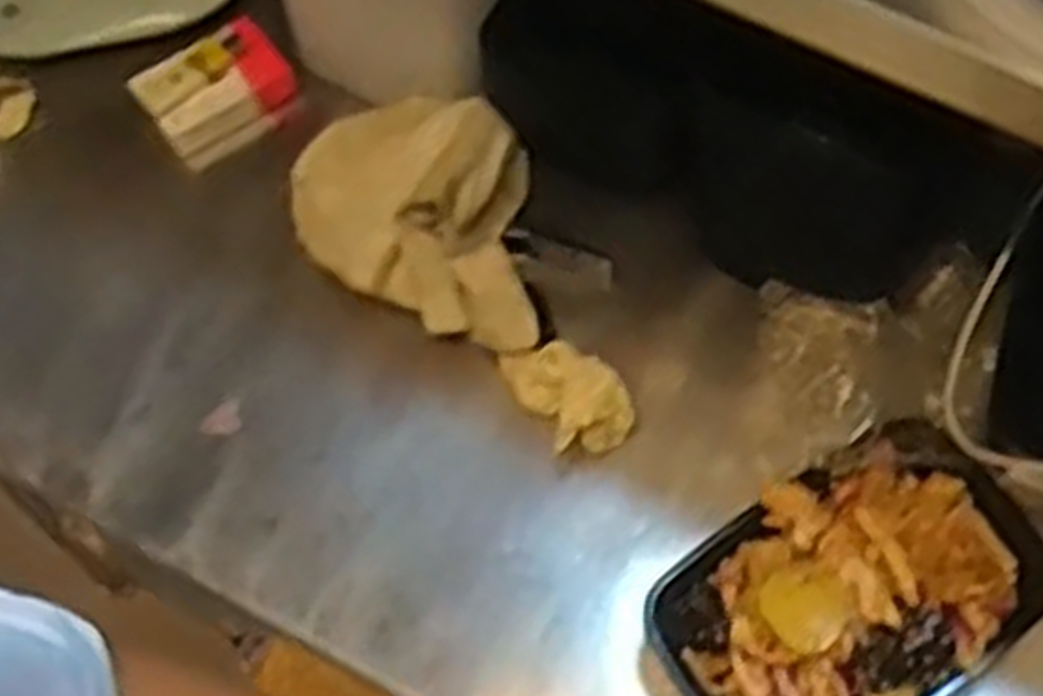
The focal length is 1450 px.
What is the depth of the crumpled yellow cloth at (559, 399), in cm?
85.9
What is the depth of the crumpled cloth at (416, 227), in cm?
88.0
